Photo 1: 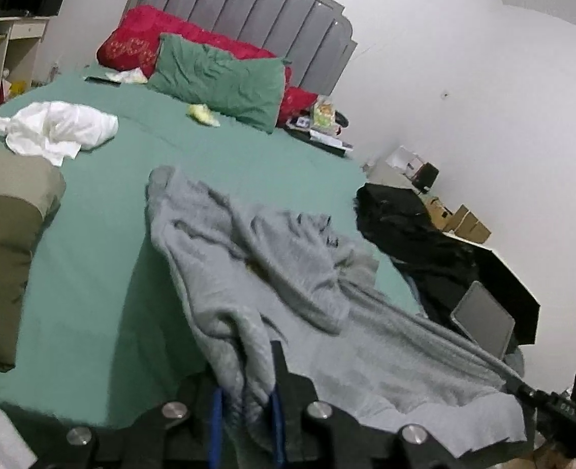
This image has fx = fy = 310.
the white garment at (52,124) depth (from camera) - 49 cm
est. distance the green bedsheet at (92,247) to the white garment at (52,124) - 35 cm
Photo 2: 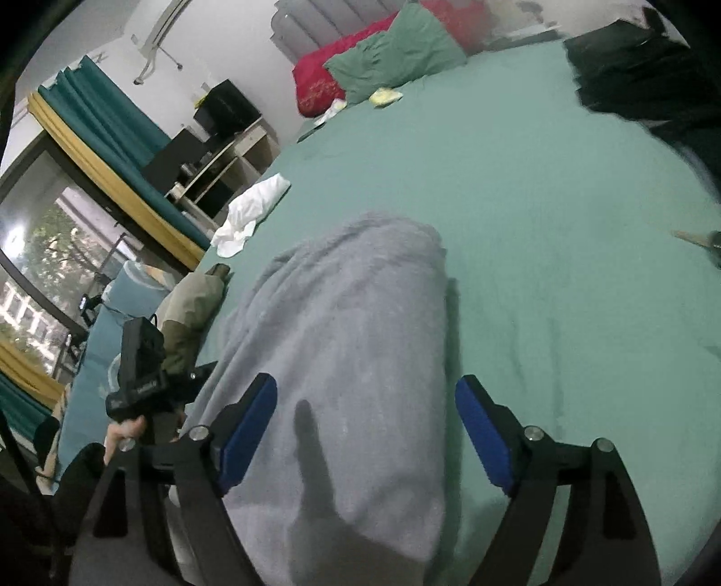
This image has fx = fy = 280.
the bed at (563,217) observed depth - 20 cm
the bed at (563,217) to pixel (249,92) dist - 226 cm
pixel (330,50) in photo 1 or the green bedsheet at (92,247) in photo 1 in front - the green bedsheet at (92,247) in photo 1
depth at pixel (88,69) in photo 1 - 108 cm
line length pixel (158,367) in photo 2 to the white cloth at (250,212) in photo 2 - 51 cm
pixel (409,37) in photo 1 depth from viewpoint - 192 cm
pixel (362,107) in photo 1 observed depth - 223 cm
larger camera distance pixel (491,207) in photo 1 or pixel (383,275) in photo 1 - pixel (491,207) in photo 1
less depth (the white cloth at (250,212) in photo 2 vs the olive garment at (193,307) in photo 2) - the olive garment
